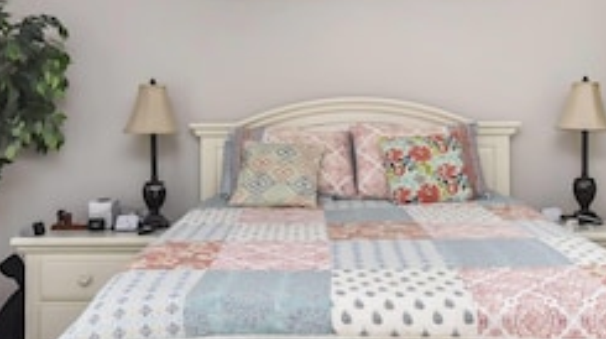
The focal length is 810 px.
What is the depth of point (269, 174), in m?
3.396
